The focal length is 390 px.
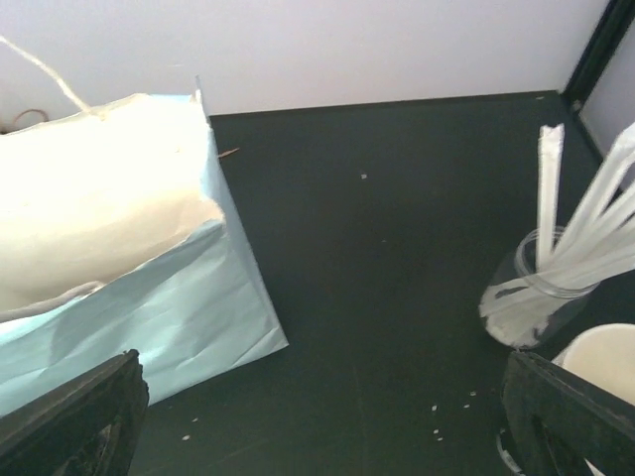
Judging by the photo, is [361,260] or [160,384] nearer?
[160,384]

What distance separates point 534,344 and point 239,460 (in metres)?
0.308

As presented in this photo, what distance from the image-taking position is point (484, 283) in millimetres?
441

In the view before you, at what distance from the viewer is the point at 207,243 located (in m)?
0.215

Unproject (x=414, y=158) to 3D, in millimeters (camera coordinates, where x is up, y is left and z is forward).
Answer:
(117, -145, 559)

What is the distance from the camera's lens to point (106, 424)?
0.259 ft

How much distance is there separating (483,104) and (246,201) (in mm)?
400

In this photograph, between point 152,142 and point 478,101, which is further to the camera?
point 478,101

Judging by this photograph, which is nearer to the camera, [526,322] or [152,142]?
[152,142]

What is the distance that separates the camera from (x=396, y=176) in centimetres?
54.3

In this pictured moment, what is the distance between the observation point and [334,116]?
0.627 meters

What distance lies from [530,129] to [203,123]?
51.6 cm

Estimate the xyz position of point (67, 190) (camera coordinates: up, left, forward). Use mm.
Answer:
(36, 180, 283)

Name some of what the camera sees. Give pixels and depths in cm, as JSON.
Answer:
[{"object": "bag", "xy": [129, 288], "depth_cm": 20.8}, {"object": "white cup", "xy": [605, 367], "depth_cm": 23.2}]

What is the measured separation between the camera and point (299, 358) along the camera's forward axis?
41.6cm

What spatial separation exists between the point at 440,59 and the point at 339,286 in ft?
1.280

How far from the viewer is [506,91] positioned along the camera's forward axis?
24.96 inches

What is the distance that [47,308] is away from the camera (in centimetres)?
18.2
